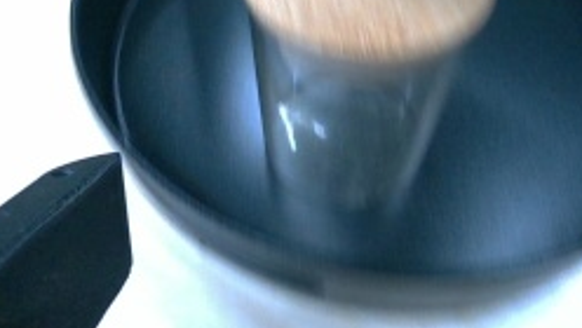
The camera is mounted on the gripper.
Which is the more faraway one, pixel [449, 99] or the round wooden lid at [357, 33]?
Comparing the round wooden lid at [357, 33] and pixel [449, 99], the more distant object is pixel [449, 99].
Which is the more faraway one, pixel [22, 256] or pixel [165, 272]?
Comparing pixel [165, 272] and pixel [22, 256], the more distant object is pixel [165, 272].
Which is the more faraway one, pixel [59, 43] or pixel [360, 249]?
Comparing pixel [360, 249] and pixel [59, 43], the more distant object is pixel [59, 43].
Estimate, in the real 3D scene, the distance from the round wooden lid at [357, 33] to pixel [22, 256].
The distance from the round wooden lid at [357, 33] to pixel [22, 256] is 91 millimetres.
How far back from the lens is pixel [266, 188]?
The distance from the camera to pixel [266, 188] is 193 millimetres.
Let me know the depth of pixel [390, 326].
Pixel [390, 326] is at a depth of 170 millimetres.
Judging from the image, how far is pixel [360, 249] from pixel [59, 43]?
In the real scene, pixel [360, 249] and pixel [59, 43] are separated by 165 millimetres, point to point.
